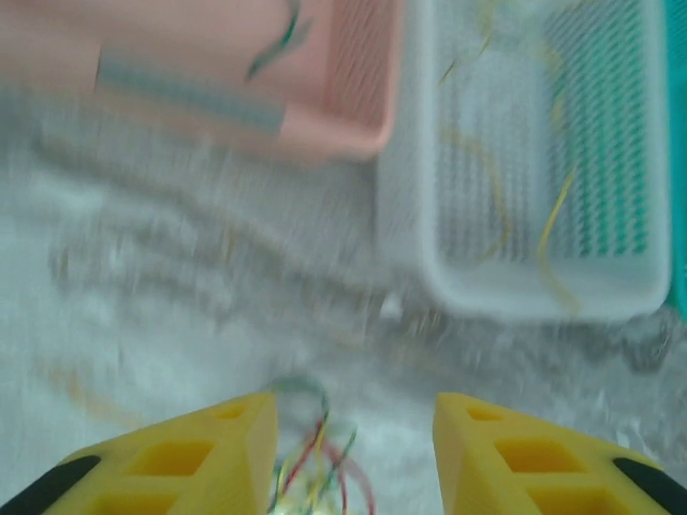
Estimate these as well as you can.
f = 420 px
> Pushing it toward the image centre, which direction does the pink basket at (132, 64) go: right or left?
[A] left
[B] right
B
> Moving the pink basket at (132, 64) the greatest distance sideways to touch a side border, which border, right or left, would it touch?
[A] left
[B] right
B
